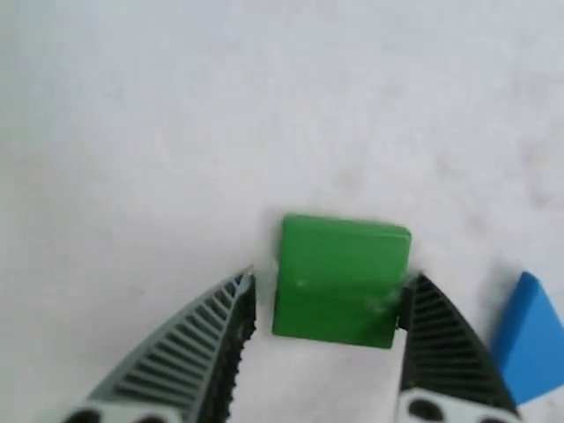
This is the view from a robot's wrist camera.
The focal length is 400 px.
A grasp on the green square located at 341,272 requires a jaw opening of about 3 cm.
